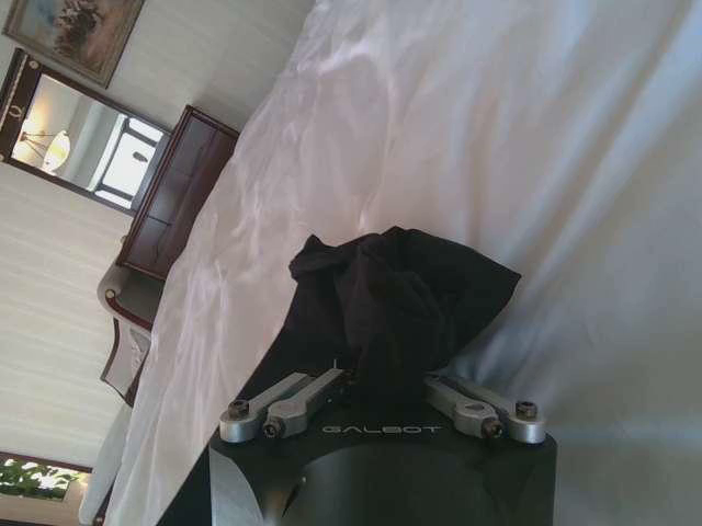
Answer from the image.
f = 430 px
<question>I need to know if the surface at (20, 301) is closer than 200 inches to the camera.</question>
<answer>Yep</answer>
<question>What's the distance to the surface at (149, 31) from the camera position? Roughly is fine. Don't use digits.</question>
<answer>One hundred twelve inches</answer>
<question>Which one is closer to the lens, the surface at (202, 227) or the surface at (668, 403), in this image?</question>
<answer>The surface at (668, 403)</answer>
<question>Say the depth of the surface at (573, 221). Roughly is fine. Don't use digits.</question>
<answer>Seven inches</answer>
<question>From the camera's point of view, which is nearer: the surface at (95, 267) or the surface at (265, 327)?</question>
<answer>The surface at (265, 327)</answer>
